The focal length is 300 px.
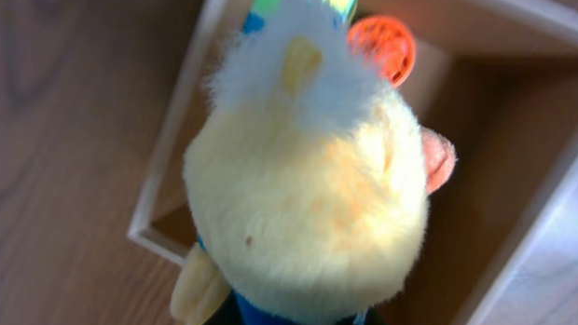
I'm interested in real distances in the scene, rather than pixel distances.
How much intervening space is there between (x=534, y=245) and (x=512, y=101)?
0.389ft

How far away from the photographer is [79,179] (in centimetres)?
28.4

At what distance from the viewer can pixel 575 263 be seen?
0.229 metres

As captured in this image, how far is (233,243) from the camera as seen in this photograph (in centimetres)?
6.6

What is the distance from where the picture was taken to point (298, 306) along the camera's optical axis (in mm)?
63

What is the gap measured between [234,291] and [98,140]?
26.5 centimetres

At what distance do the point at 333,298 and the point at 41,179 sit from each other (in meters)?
0.335

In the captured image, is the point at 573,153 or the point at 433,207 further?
the point at 433,207

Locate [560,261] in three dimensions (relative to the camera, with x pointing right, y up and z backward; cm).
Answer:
(21.2, -7.7, -23.0)

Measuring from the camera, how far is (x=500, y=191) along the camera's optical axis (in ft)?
0.570

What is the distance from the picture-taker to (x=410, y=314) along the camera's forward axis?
209 millimetres

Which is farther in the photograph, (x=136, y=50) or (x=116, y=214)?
(x=116, y=214)

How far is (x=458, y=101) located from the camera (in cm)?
22.1

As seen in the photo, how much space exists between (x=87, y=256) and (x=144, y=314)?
0.263 ft

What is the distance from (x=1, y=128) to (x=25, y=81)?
55mm

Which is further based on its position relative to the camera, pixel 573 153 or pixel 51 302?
pixel 51 302

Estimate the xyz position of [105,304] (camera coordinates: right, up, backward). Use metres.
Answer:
(-0.184, -0.142, -0.303)

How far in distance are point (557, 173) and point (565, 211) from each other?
119 mm

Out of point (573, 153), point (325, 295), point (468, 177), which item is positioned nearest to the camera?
point (325, 295)

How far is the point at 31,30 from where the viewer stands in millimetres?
266

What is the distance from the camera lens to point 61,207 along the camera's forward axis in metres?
0.292

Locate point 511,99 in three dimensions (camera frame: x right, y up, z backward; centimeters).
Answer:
(15.2, 4.3, -20.3)

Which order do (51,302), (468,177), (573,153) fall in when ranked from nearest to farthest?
(573,153) → (468,177) → (51,302)
